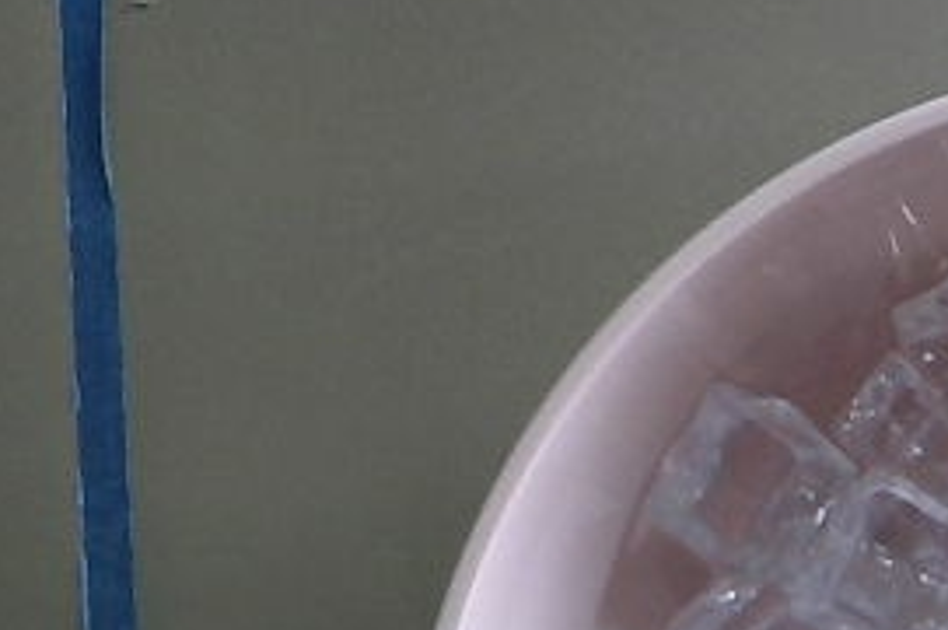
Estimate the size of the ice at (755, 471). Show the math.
Real size ≈ 2.8 cm
Edges: (701, 555), (796, 408)
Apparent size = sqrt((796 - 701)^2 + (555 - 408)^2) = 175 px
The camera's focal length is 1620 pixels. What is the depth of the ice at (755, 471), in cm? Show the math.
Depth = focal length * real size / apparent size = 1620 * 2.8 / 175 = 25.9 cm
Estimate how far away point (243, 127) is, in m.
0.32
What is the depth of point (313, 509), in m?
0.31
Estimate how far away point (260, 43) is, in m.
0.32
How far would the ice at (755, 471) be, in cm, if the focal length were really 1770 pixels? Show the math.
Depth = focal length * real size / apparent size = 1770 * 2.8 / 175 = 28.3 cm
